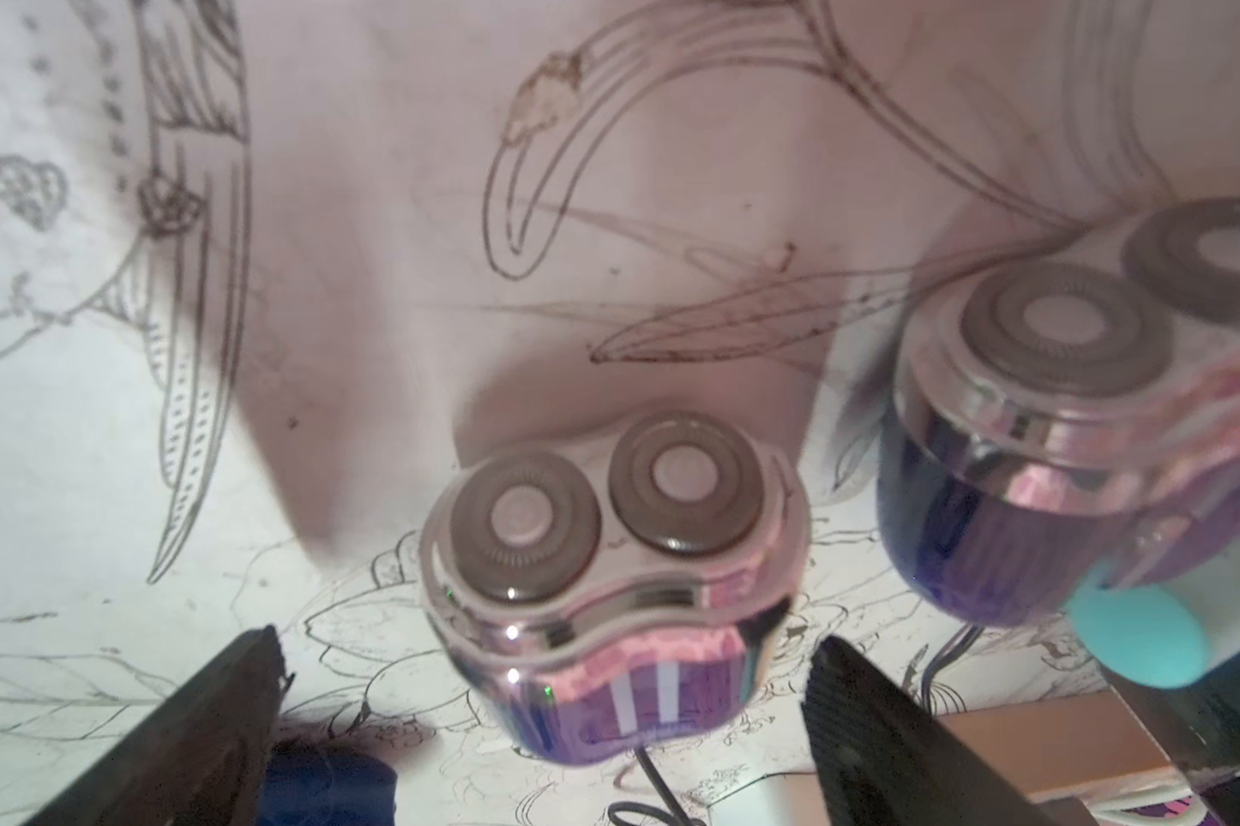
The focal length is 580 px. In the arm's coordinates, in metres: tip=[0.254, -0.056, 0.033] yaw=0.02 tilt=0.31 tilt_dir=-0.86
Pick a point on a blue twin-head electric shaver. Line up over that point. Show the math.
Blue twin-head electric shaver: at (605, 593)
Spot straight below the gripper: (547, 667)
Error right in the picture ≈ 0.007 m
Error up in the picture ≈ 0.028 m
Picture right, in the arm's axes = (cos(yaw), sin(yaw)) = (cos(0.02), sin(0.02)) = (1.000, 0.020)
Picture up, in the arm's axes = (-sin(yaw), cos(yaw)) = (-0.020, 1.000)
Move = error right × picture right + error up × picture up = 0.007 × (1.000, 0.020) + 0.028 × (-0.020, 1.000) = (0.006, 0.028) m
New position = tip + move = (0.254, -0.056) + (0.006, 0.028) = (0.260, -0.028) m
Distance to move = √(0.006² + 0.028²) = 0.029 m
Lined up before moving (within 0.02 m)? 0.029 ≥ 0.02, so no
